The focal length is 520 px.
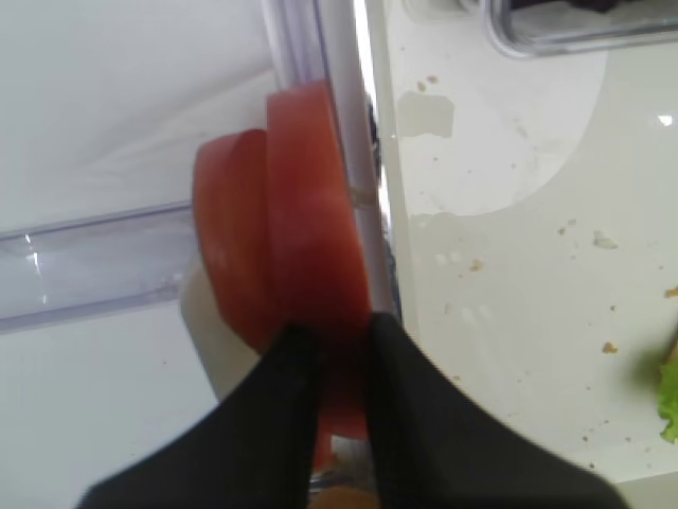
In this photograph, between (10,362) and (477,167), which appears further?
(10,362)

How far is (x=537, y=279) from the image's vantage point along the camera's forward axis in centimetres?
18.7

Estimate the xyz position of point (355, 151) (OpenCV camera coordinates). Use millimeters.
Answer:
(5, -25, 163)

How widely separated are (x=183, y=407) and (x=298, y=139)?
0.140 meters

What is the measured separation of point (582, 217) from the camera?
177 millimetres

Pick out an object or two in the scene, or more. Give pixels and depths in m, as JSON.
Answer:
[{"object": "tomato slice", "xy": [318, 308], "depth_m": 0.101}]

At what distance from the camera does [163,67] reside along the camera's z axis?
0.149 meters

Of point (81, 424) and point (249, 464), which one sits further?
point (81, 424)

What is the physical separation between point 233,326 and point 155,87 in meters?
0.081

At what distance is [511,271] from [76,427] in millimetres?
175

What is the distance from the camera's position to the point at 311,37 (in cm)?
14.8

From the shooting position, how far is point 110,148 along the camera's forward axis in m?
0.157

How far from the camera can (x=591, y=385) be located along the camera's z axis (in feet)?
0.688

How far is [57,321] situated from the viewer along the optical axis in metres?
0.182

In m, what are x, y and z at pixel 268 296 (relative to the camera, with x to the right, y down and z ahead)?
(-0.014, 0.013, 0.101)

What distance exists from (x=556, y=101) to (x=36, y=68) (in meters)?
0.152

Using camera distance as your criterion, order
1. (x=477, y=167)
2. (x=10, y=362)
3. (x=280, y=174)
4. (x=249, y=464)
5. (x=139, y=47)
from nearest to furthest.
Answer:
(x=249, y=464) → (x=280, y=174) → (x=139, y=47) → (x=477, y=167) → (x=10, y=362)

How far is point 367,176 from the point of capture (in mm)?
166
